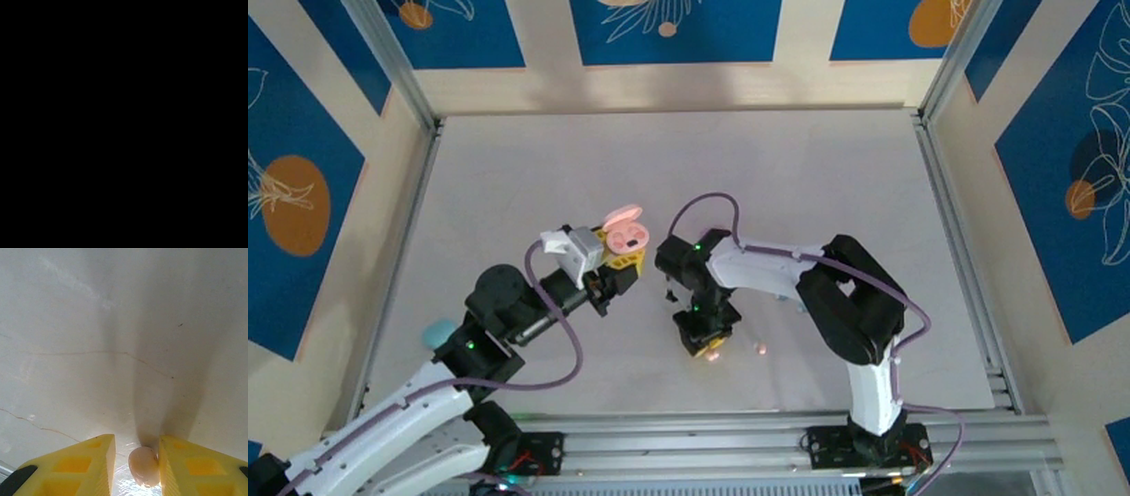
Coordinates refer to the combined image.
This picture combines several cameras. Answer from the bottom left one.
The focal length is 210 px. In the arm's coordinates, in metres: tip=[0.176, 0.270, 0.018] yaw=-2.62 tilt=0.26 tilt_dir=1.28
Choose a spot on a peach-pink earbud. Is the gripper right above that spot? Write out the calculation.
Peach-pink earbud: at (143, 467)
Going straight down, the gripper lands at: (138, 437)
Gap right in the image ≈ 0.005 m
Gap up in the image ≈ -0.006 m
Image right, in the arm's axes = (cos(yaw), sin(yaw)) = (cos(-2.62), sin(-2.62)) = (-0.867, -0.498)
Image up, in the arm's axes = (-sin(yaw), cos(yaw)) = (0.498, -0.867)
Move = gap right × image right + gap up × image up = 0.005 × (-0.867, -0.498) + (-0.006) × (0.498, -0.867) = (-0.007, 0.003) m
New position = tip + move = (0.176, 0.270) + (-0.007, 0.003) = (0.169, 0.273) m
Distance to move = √((-0.007)² + 0.003²) = 0.008 m
Lined up (within 0.02 m)? 0.008 < 0.02, so yes
